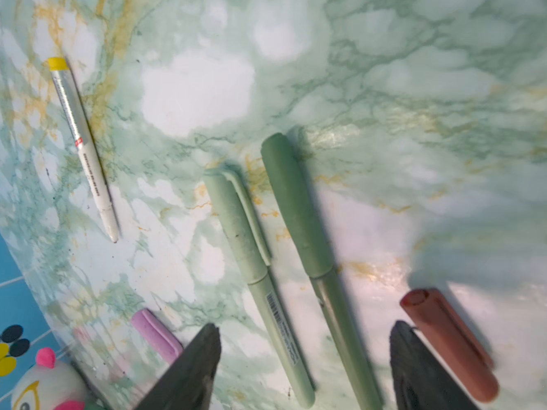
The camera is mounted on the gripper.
**Question:** If a hand at the photo's centre retreats from the yellow cap at <57, 65>, does it go left or right?
**Answer:** right

**Question:** Suppose the picture is drawn on a screen starting at its bottom row. Which shows up first, the pale green pen at <232, 206> or the brown cap at <441, 325>?
**Answer:** the brown cap

**Question:** If the two were slid sideways, each keeping its distance from the camera, until they overlapped in the picture, which of the pink pen cap at <164, 342> or the dark green pen at <295, 206> would be on top?
**Answer:** the dark green pen

**Question:** Would nudging the yellow cap at <57, 65> leftward in the camera's view give it more room from the brown cap at <441, 325>?
**Answer:** yes

**Question:** If the brown cap at <441, 325> is to end up where the pale green pen at <232, 206> is now, must it go right or left in the camera view?
**Answer:** left

**Question:** To bring the camera into contact with one of the dark green pen at <295, 206> or the yellow cap at <57, 65>, which needs more travel?
**Answer:** the yellow cap

